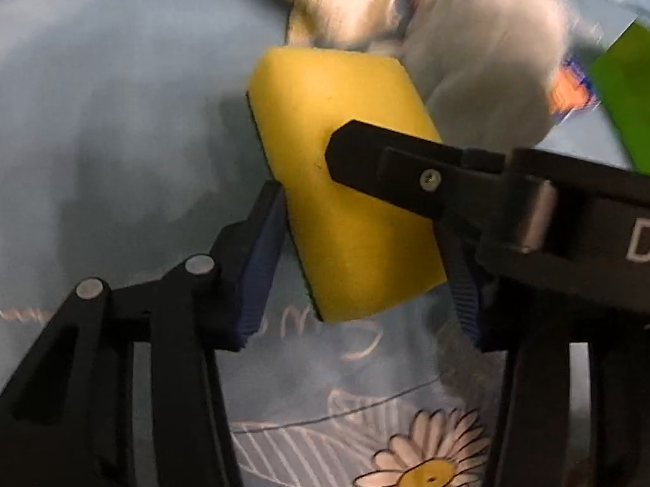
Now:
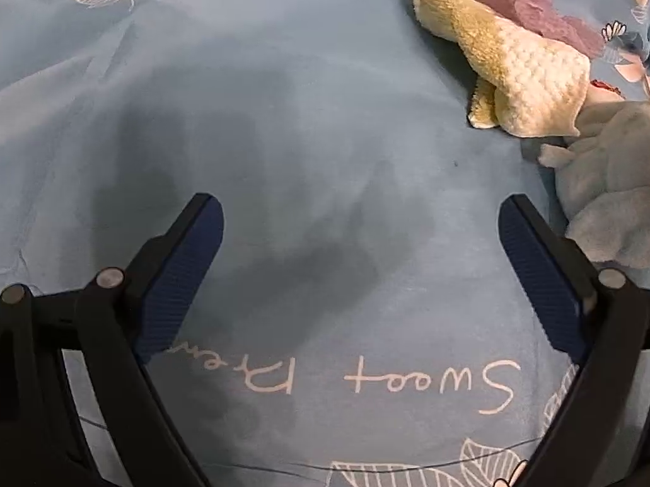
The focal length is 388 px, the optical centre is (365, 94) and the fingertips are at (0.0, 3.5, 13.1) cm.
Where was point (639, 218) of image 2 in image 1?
[489, 93]
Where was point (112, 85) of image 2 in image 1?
out of view
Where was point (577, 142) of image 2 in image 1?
[414, 32]
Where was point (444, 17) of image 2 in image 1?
out of view
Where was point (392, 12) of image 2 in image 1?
out of view
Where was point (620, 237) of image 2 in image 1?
[475, 119]
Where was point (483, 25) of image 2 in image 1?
out of view
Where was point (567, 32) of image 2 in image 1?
out of view
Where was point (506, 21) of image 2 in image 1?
out of view
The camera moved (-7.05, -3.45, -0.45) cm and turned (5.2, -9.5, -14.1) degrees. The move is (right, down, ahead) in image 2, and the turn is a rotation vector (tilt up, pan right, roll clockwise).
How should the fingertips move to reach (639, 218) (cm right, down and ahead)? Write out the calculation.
Match in image 1: (489, 93)
Lens distortion: too large to triangulate
Depth by eye ≈ 16.7 cm
Right of the camera ≈ 15.2 cm
Down from the camera ≈ 6.9 cm
Offset = (right, down, depth) − fingertips = (15.2, 6.9, 16.7) − (0.0, 3.5, 13.1) = (15.2, 3.4, 3.6) cm
Would the fingertips close on that exact spot? no
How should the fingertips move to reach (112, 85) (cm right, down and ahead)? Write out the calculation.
Match in image 1: out of view, so can't triangulate
Depth by eye ≈ 17.9 cm
Right of the camera ≈ -13.8 cm
Down from the camera ≈ -0.5 cm
Offset = (right, down, depth) − fingertips = (-13.8, -0.5, 17.9) − (0.0, 3.5, 13.1) = (-13.8, -4.0, 4.8) cm
Would the fingertips close on that exact spot? no
